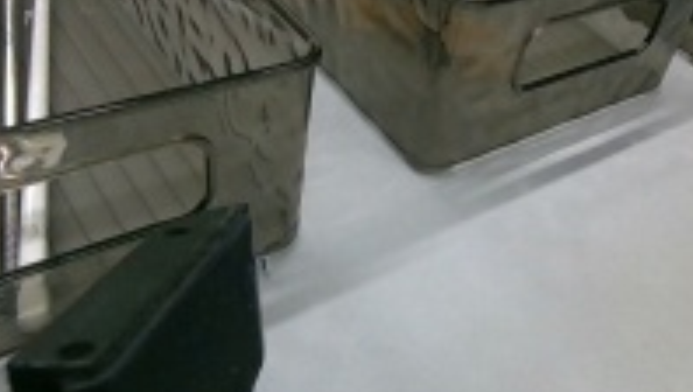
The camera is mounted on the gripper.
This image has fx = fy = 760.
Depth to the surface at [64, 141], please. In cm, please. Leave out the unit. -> 18.5
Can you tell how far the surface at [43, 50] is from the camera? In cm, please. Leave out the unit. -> 31.6
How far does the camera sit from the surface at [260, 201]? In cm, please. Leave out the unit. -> 23.7
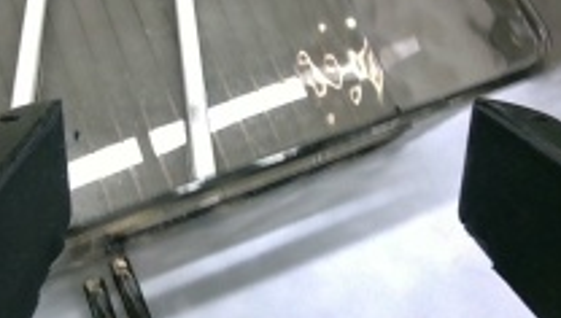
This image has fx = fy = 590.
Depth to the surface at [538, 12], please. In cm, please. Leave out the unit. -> 21.9
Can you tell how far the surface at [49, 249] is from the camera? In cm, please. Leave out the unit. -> 9.0
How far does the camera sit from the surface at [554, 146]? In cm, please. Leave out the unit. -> 8.5
